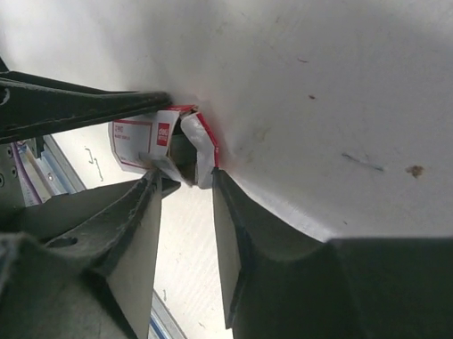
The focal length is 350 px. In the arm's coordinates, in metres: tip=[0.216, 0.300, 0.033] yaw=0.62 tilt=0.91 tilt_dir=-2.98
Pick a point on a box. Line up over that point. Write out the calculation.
Box: at (172, 140)
Going straight down, the gripper lands at: (200, 168)
Gap right in the image ≈ -0.014 m
Gap up in the image ≈ 0.010 m
Image right, in the arm's axes = (cos(yaw), sin(yaw)) = (cos(0.62), sin(0.62)) = (0.814, 0.581)
Image up, in the arm's axes = (-sin(yaw), cos(yaw)) = (-0.581, 0.814)
Move = gap right × image right + gap up × image up = -0.014 × (0.814, 0.581) + 0.010 × (-0.581, 0.814) = (-0.017, 0.000) m
Goal = tip + move = (0.216, 0.300) + (-0.017, 0.000) = (0.199, 0.300) m
Length of the move = √((-0.017)² + 0.000²) = 0.017 m
Lined up before moving (within 0.02 m)? 0.017 < 0.02, so yes
